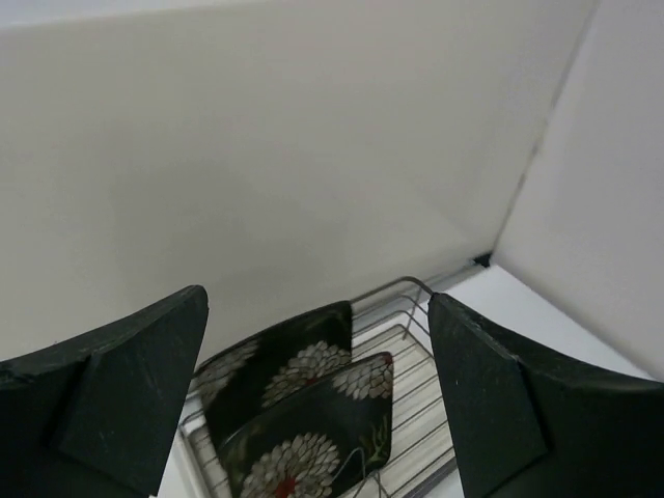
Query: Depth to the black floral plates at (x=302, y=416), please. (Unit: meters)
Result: 0.403m.
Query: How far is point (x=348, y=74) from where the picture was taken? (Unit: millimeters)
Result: It's roughly 445mm from the lens.
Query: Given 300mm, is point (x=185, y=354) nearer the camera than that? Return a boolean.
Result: True
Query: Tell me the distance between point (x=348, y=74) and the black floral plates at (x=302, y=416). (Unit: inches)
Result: About 14.3in.
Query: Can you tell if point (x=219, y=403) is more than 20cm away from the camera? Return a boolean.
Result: True
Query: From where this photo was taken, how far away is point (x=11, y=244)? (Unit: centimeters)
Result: 35.5cm or so.
